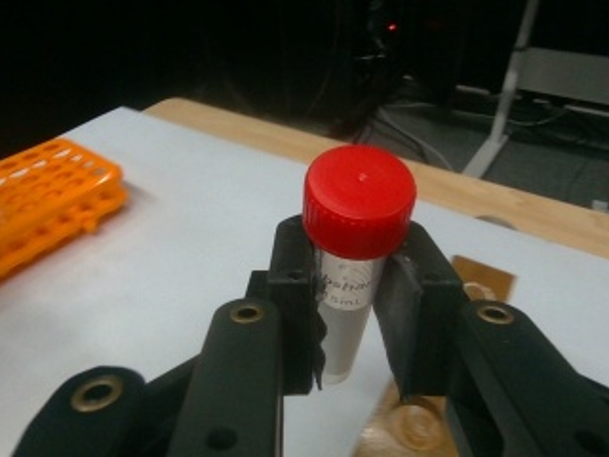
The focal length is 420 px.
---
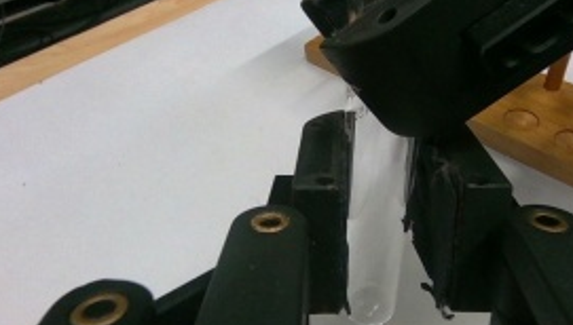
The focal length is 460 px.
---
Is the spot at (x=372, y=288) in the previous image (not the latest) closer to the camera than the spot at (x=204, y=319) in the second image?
no
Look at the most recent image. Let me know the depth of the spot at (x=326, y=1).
0.082 m
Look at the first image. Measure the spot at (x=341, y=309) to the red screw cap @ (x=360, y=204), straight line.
0.031 m
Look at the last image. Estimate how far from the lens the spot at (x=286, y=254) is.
0.067 m
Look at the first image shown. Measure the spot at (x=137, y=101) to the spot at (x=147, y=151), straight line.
0.989 m
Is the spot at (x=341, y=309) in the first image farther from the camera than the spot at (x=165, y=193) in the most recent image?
no
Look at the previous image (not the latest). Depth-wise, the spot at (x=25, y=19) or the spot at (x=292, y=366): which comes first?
the spot at (x=292, y=366)
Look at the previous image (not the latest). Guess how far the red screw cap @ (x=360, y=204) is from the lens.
0.075 m
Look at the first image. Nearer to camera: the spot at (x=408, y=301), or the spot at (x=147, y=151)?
the spot at (x=408, y=301)
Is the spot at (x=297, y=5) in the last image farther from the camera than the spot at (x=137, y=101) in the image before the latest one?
no
